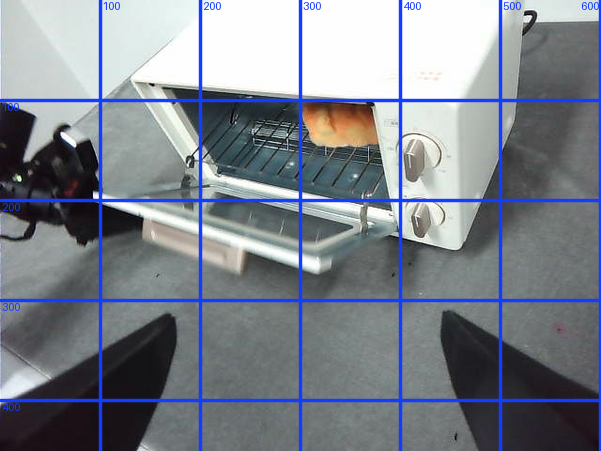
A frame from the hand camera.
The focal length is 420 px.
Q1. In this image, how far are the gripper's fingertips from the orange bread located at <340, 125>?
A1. 30.8 cm

